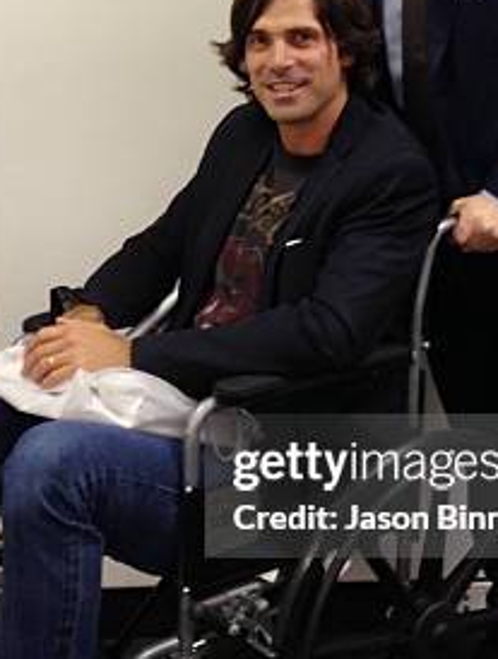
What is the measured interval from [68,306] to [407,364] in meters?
0.54

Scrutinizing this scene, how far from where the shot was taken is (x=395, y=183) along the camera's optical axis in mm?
2365

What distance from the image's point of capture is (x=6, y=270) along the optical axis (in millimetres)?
3109

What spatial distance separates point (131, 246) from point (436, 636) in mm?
744

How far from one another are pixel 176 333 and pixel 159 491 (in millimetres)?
234

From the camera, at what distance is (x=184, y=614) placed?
226cm

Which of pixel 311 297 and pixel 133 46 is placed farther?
pixel 133 46

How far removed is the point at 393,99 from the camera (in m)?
2.59

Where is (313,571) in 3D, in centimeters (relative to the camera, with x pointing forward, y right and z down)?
(224, 8, 31)

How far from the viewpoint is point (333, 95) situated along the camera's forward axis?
245cm

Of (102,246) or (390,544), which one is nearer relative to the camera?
(390,544)

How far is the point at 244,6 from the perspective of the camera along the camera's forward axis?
2444 millimetres

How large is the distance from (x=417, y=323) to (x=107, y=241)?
89 centimetres

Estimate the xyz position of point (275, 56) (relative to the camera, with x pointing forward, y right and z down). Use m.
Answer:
(2.40, 0.04, -0.39)

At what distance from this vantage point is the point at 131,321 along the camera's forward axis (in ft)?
8.57

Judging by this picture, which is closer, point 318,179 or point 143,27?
point 318,179

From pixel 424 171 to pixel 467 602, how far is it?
80cm

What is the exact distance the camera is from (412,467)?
7.72 ft

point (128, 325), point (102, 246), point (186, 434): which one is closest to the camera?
point (186, 434)

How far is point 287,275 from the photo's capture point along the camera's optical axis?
2.41 metres

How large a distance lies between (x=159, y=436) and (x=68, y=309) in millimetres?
390

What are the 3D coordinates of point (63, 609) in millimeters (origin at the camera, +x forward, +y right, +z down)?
(2176, -233, 352)

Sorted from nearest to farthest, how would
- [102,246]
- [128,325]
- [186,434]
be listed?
[186,434] < [128,325] < [102,246]
